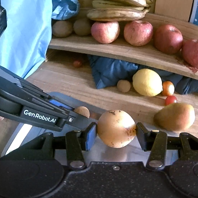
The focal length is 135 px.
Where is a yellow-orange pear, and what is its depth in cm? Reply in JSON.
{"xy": [116, 128], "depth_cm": 13.0}
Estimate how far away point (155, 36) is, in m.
0.268
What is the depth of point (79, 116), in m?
0.171
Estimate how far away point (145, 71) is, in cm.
26.0
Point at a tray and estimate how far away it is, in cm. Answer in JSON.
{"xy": [18, 134], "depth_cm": 19.9}
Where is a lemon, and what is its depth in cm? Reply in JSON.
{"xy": [147, 82], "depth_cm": 25.2}
